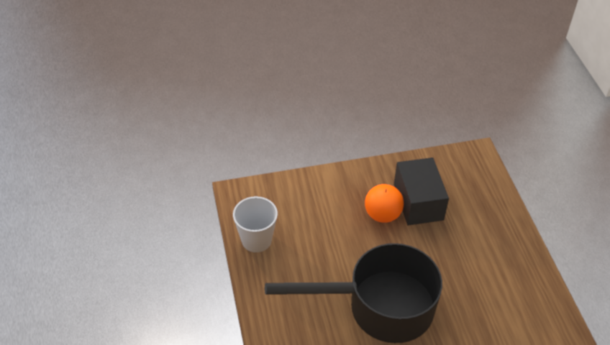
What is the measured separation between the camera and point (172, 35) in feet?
10.347

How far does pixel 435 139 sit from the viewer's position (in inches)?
110.32

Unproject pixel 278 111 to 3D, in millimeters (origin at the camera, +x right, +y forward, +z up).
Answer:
(-93, 2883, 216)

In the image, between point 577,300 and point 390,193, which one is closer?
point 390,193

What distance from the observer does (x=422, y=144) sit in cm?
278.4

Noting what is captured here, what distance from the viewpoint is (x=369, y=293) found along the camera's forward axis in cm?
161.9

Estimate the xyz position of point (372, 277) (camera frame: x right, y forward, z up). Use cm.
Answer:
(13.6, 164.5, -21.2)

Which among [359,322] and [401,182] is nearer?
[359,322]

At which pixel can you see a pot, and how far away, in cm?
(385, 290), 162.4 cm

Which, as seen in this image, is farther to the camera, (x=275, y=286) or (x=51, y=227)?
(x=51, y=227)

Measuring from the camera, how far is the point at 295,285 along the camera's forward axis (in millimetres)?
1498

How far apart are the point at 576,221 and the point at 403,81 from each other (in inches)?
32.21

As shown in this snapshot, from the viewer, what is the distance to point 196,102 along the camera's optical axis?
2.910 meters

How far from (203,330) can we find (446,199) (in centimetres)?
92.9

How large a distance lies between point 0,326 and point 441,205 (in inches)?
53.02

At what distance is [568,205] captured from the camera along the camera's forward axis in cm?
261.2

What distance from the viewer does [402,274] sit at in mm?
1650

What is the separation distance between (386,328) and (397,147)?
1.325 meters
